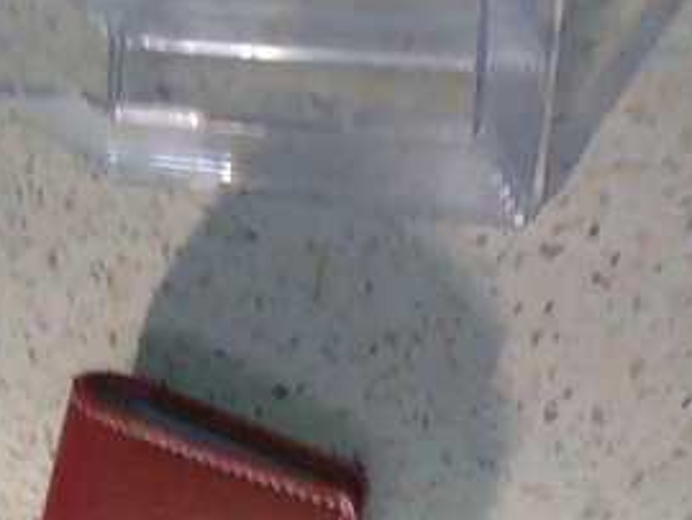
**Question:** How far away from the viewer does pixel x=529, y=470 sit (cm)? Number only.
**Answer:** 21.3

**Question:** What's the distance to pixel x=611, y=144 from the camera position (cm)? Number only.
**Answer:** 20.1

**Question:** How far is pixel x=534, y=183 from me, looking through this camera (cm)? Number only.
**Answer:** 20.2

